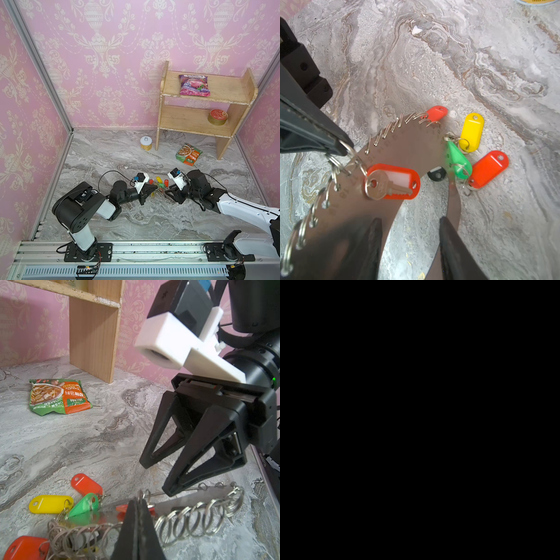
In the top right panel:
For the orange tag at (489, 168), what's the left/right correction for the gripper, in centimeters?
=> Right: 8.6 centimeters.
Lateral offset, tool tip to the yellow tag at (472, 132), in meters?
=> Right: 0.076 meters.
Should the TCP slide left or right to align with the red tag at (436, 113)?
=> Right.
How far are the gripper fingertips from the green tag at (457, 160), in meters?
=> 0.098 meters.
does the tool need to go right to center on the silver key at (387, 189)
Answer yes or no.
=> No.
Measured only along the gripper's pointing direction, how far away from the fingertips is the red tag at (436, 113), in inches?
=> 5.1 inches.
